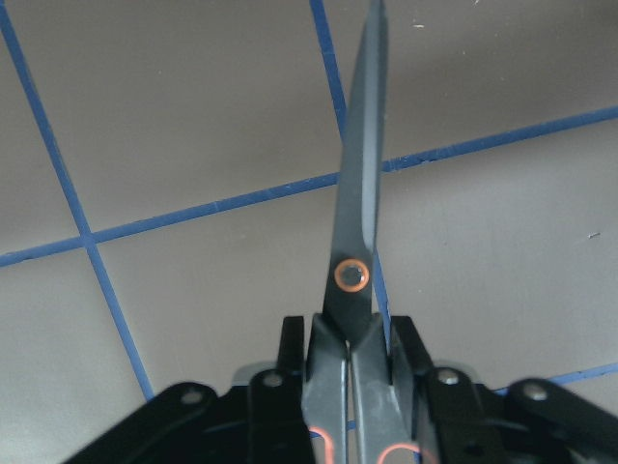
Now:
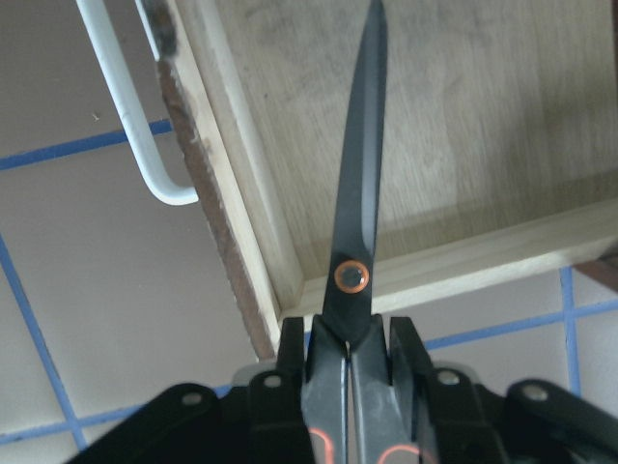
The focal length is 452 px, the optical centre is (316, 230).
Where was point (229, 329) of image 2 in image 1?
[257, 125]
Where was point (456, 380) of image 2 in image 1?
on the gripper
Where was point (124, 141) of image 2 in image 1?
out of view
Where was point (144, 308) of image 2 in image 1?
[164, 100]
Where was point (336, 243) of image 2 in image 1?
moved
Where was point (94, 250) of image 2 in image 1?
[109, 28]
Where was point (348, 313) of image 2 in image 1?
moved
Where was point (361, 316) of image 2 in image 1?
moved
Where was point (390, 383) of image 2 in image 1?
moved
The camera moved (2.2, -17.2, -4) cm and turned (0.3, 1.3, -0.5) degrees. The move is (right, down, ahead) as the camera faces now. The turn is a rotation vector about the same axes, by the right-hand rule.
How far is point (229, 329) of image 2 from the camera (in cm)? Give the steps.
Same point in image 1: (257, 125)
Lens distortion: small
Without the rotation = (257, 125) rotated by (-0.3, -1.3, 0.5) degrees = (248, 127)
Parallax in y = 127 - 329 = -202 px
Pixels from centre = 127 - 230 = -103 px
Depth = (focal length × move down - pixels from centre × move ahead) / parallax = (452 × (-17.2) - (-103) × (-4)) / (-202) = (-7774.4 - 412) / (-202) = -8186.4 / (-202) = 40.5 cm
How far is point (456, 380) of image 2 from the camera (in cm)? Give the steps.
Same point in image 1: it moves with the camera, so can't triangulate
Depth by eye ≈ 10.8 cm
